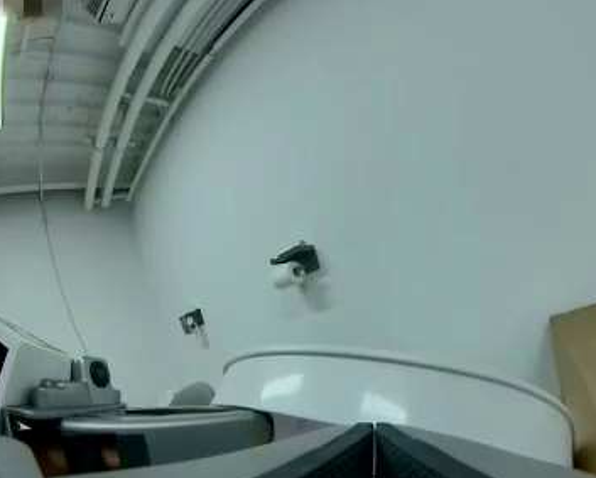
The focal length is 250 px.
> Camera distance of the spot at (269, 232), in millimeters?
1190 millimeters
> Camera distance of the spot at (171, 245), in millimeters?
2003 millimeters
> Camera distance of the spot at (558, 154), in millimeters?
446 millimeters
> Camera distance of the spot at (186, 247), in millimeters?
1810 millimeters
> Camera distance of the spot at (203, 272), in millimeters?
1654 millimeters
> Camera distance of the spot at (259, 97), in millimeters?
1257 millimeters
